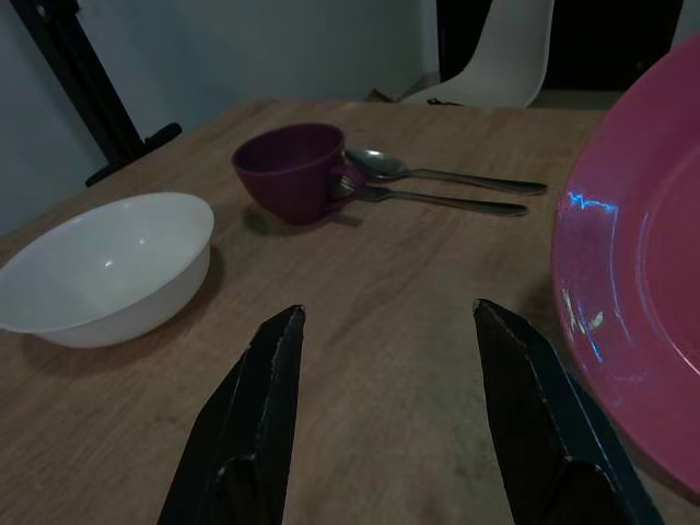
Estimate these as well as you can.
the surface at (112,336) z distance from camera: 0.281 m
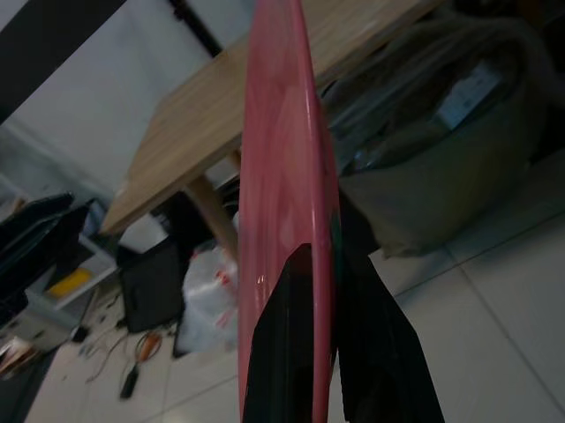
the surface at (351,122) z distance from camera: 0.754 m
